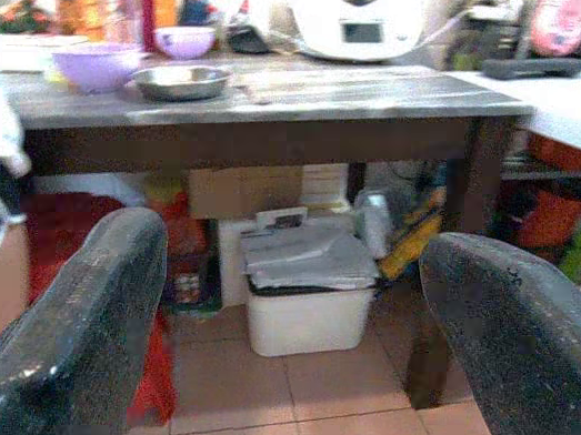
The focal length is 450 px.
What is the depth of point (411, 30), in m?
1.01
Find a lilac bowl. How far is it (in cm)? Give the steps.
Position in the image: (109, 68)
Edge pixels: (58, 67), (138, 67)
Span in the image = 138 - 58 = 80 px
Physical span ≈ 11.9 cm
Depth = focal length · physical span / span in the image = 450 · 11.9 / 80 = 66.9 cm
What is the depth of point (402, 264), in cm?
122.0
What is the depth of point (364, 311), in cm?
113.6
